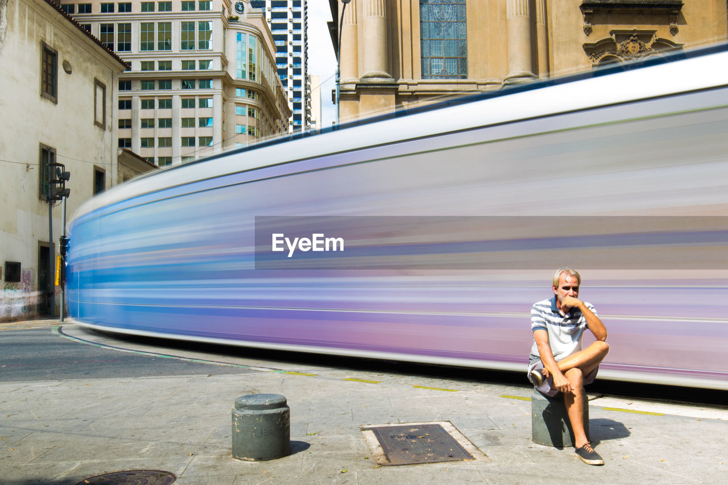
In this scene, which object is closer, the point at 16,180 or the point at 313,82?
the point at 16,180

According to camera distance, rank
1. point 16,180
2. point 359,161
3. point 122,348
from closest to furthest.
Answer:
1. point 359,161
2. point 122,348
3. point 16,180

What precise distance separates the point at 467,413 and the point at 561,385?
161 centimetres

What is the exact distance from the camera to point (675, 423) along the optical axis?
16.8 feet

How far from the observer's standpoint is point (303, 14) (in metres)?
25.7

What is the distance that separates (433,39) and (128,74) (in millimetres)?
54981

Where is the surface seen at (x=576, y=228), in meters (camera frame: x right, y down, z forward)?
(2.02, -0.13, 6.11)

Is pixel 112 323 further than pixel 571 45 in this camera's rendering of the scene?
No

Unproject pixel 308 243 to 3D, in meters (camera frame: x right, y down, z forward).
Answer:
(-0.71, 0.01, 8.16)

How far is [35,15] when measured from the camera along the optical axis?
25.6 meters

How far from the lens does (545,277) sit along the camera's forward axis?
625 cm

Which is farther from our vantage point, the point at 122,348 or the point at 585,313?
the point at 122,348

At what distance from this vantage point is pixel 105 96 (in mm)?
31656

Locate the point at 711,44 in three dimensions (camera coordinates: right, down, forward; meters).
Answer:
(3.14, -1.79, 5.79)

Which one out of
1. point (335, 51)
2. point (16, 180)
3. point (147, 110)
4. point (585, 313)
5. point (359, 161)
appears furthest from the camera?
point (147, 110)

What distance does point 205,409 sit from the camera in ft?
19.7

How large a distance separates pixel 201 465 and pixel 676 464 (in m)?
3.09

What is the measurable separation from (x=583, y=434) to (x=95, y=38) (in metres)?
30.7

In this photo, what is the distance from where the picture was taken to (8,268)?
23.6 m

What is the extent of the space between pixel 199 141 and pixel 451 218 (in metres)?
69.1

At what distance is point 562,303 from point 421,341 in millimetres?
2961

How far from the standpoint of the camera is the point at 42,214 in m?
26.0

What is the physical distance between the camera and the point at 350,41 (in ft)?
82.7
